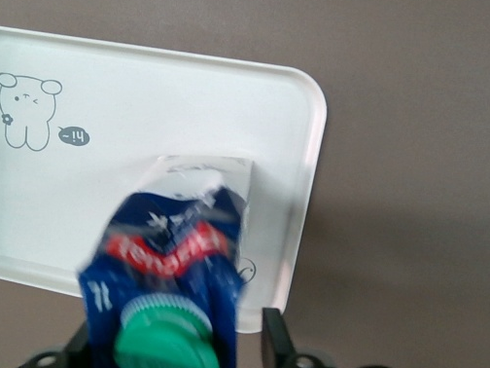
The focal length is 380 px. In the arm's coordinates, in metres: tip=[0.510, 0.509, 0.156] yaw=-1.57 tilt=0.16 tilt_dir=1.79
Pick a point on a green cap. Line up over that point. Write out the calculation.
Green cap: at (168, 357)
Where the gripper would land: (189, 326)
Offset right in the image: about 0.006 m (measured in the arm's xy plane; from this camera angle, the point appears left of the landing spot)
Offset up in the image: about 0.021 m (measured in the arm's xy plane; from this camera angle, the point appears below the landing spot)
Image right, in the arm's axes = (cos(yaw), sin(yaw)) = (cos(-1.57), sin(-1.57)) = (0.001, -1.000)
Image up, in the arm's axes = (-sin(yaw), cos(yaw)) = (1.000, 0.001)
Move = offset right * image right + offset up * image up = 0.006 * (0.001, -1.000) + 0.021 * (1.000, 0.001) = (0.021, -0.006) m
Target = tip + move = (0.510, 0.509) + (0.021, -0.006) = (0.531, 0.503) m
Distance to move = sqrt(0.021^2 + (-0.006)^2) = 0.022 m
Lined up to begin with (within 0.02 m)? 0.022 >= 0.02, so no
